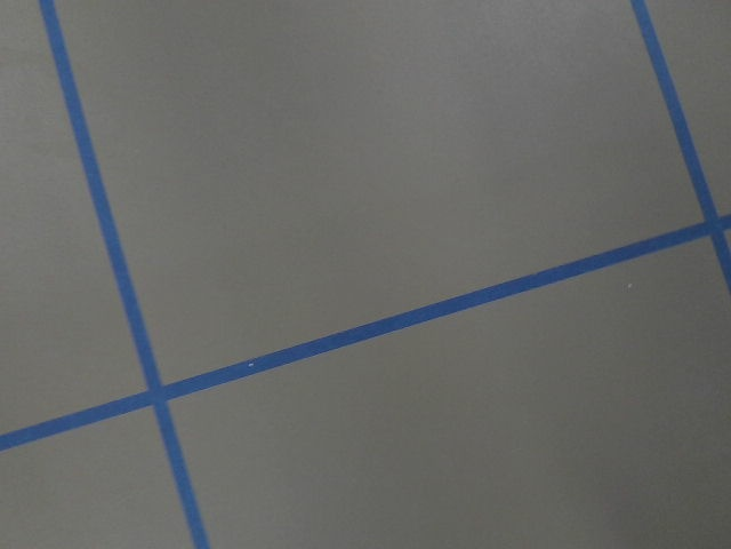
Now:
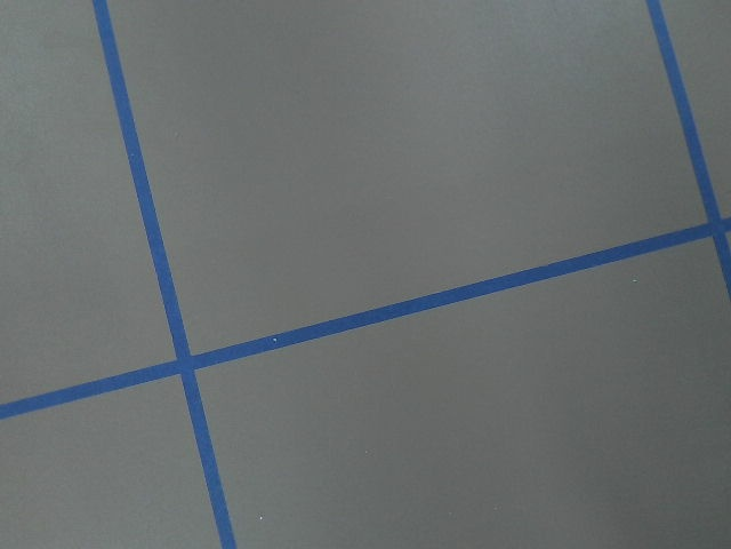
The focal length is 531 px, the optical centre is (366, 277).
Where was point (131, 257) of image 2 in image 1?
[95, 284]
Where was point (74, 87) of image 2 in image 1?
[28, 106]
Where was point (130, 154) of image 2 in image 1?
[90, 175]
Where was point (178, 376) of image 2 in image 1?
[150, 408]
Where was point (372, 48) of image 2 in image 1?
[342, 52]
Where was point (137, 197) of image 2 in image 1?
[99, 219]
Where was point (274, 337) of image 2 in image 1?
[250, 362]
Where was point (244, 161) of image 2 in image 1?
[212, 177]
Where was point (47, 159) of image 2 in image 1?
[1, 184]
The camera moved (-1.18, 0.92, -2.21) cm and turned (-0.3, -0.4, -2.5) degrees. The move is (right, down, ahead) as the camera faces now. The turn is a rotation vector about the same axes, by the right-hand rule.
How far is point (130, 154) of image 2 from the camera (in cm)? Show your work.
Same point in image 1: (90, 175)
Lens distortion: small
With the camera's turn undone = (90, 175) rotated by (0.3, 0.4, 2.5) degrees = (99, 161)
Disparity in x = 99 - 130 = -31 px
Pixels from centre = 99 - 366 = -267 px
Depth = (focal length * move right - pixels from centre * move ahead) / disparity = (531 * (-1.18) - (-267) * (-2.21)) / (-31) = (-626.58 - 590.07) / (-31) = -1216.65 / (-31) = 39.2 cm
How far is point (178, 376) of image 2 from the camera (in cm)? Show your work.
Same point in image 1: (150, 408)
Lens distortion: small
With the camera's turn undone = (150, 408) rotated by (0.3, 0.4, 2.5) degrees = (149, 395)
Disparity in x = 149 - 178 = -29 px
Pixels from centre = 149 - 366 = -217 px
Depth = (focal length * move right - pixels from centre * move ahead) / disparity = (531 * (-1.18) - (-217) * (-2.21)) / (-29) = (-626.58 - 479.57) / (-29) = -1106.15 / (-29) = 38.1 cm
